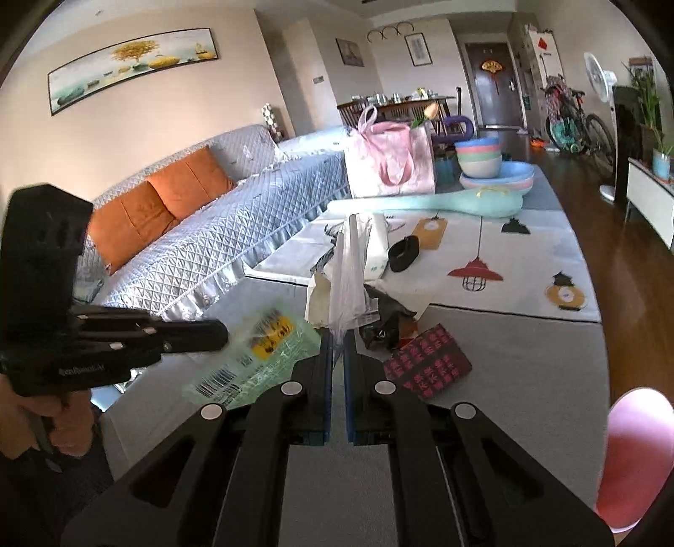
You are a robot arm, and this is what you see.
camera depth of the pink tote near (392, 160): 49.3 cm.
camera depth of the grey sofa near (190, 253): 88.1 cm.
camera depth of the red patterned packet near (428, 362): 20.8 cm.
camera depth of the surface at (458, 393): 19.7 cm.
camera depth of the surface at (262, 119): 198.6 cm.
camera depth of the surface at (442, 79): 320.8 cm.
